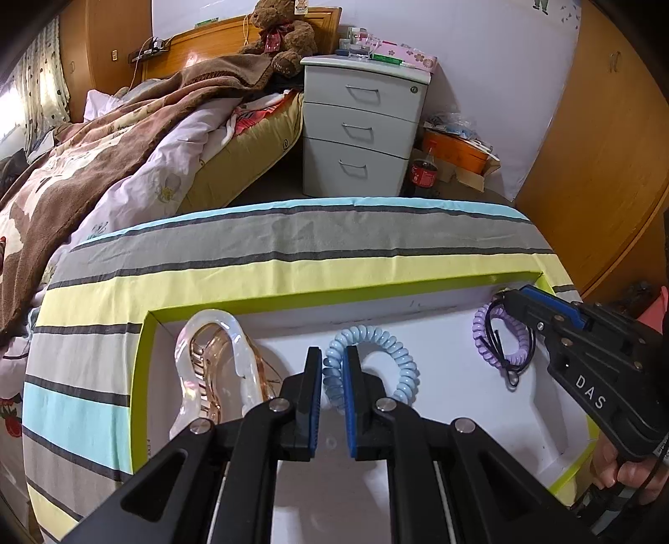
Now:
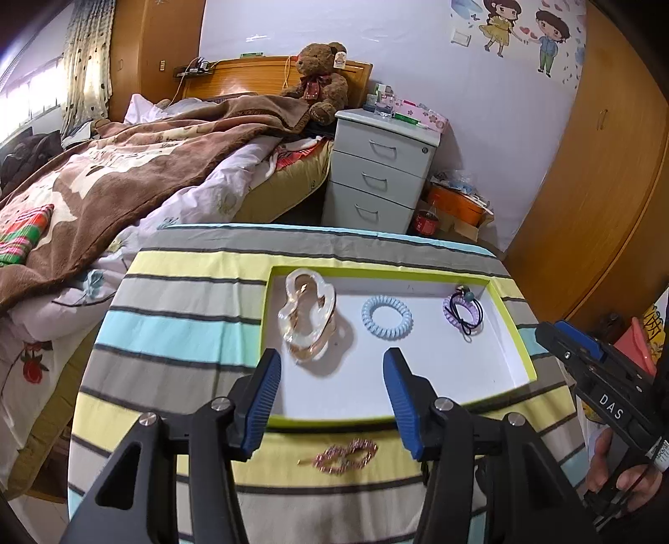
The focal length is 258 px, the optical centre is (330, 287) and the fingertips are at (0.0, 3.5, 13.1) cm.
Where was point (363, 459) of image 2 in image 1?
out of view
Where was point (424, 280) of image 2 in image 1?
[437, 291]
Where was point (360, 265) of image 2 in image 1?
[323, 267]
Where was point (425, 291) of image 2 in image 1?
[441, 304]
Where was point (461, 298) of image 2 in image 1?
[502, 309]
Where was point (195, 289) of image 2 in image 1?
[85, 347]
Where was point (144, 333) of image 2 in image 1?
[50, 415]
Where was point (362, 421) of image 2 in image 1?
out of view
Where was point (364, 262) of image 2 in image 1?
[330, 259]
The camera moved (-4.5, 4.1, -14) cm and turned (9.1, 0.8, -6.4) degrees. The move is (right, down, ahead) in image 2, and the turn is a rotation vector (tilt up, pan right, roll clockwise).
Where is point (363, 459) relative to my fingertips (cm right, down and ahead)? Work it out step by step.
Match in image 1: out of view, so can't triangulate
Depth ≈ 16.8 cm
Right of the camera ≈ 2.6 cm
Down from the camera ≈ 13.4 cm
Offset = (right, down, depth) - fingertips = (2.6, 13.4, 16.8) - (0.0, 3.5, 13.1) = (2.6, 9.9, 3.7) cm
Between the fingers? no
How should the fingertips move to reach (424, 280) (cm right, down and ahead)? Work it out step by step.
Match in image 1: (437, 291)
Lens distortion: small
Without the rotation = (437, 291) rotated by (-9.1, -0.8, 6.4) degrees = (431, 344)
Parallax in y = 344 - 280 = 64 px
Pixels from centre = 344 - 287 = 57 px
Depth = (focal length · move down - pixels from centre · move ahead) / parallax = (258 · 4.1 - 57 · (-14)) / 64 = (1057.8 - (-798)) / 64 = 1855.8 / 64 = 29.0 cm
Right of the camera ≈ 11.1 cm
Down from the camera ≈ -0.8 cm
Offset = (right, down, depth) - fingertips = (11.1, -0.8, 29.0) - (0.0, 3.5, 13.1) = (11.1, -4.3, 15.9) cm
Between the fingers? no
